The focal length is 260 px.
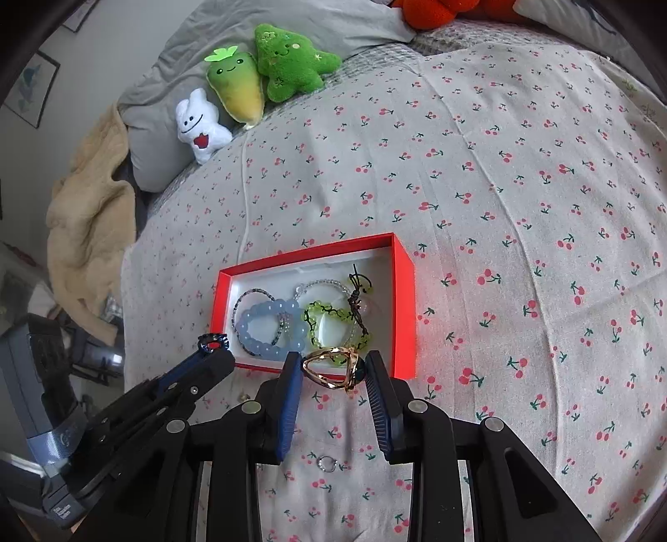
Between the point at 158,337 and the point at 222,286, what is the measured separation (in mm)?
262

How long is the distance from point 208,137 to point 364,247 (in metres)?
0.524

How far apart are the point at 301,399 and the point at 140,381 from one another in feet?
1.312

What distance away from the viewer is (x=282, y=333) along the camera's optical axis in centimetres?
20.7

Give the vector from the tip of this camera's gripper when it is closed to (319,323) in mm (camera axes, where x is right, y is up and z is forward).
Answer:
(-12, 14, 63)

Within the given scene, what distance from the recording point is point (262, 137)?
1.107ft

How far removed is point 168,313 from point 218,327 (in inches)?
8.93

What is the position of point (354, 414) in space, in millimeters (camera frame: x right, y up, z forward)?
(15, -96, 188)

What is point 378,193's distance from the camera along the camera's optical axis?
24.5 cm

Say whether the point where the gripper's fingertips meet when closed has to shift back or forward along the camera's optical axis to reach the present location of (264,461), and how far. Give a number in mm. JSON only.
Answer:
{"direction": "back", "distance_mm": 63}

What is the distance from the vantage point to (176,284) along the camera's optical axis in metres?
0.380

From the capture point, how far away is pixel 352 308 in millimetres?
169

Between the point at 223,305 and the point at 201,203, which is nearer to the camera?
the point at 223,305

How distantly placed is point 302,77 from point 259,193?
0.285 m

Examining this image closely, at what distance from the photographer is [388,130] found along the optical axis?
253 millimetres

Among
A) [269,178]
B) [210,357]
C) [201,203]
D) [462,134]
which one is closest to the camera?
[210,357]

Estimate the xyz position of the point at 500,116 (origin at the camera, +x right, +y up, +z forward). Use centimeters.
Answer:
(18.6, 19.8, 19.2)

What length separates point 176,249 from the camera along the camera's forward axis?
415mm

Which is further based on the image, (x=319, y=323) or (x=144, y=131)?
(x=144, y=131)

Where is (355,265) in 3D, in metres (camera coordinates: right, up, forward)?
(0.015, 0.020, 0.185)

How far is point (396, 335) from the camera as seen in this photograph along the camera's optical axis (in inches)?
5.50

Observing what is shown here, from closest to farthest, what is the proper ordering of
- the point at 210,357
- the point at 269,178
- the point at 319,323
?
the point at 210,357 → the point at 319,323 → the point at 269,178

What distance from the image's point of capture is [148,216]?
721 mm

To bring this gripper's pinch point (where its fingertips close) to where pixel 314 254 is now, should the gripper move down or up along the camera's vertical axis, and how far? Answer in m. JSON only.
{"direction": "up", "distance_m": 0.066}

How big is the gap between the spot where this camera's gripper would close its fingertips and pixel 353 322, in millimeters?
54

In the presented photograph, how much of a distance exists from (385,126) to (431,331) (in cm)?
23.6

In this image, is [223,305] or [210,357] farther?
[223,305]
